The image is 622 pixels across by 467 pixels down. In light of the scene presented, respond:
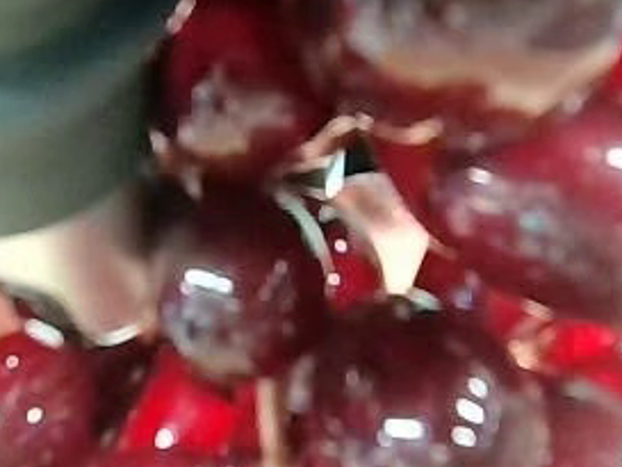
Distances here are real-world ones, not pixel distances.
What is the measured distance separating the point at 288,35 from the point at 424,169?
0.064 feet

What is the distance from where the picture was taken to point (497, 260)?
7.3cm

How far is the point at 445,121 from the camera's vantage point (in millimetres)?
64

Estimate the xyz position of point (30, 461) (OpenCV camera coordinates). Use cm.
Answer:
(-3.4, 2.8, 9.0)

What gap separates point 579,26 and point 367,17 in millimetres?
16

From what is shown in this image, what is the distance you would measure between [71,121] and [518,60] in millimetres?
36

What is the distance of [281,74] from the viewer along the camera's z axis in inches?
2.82

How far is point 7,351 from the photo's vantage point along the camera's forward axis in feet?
0.298

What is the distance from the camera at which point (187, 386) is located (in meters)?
0.093

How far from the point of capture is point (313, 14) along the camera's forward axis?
6.1 cm

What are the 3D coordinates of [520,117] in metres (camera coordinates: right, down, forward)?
(0.018, -0.010, 0.063)

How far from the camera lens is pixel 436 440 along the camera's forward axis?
7.3 centimetres

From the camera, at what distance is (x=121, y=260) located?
0.078 metres
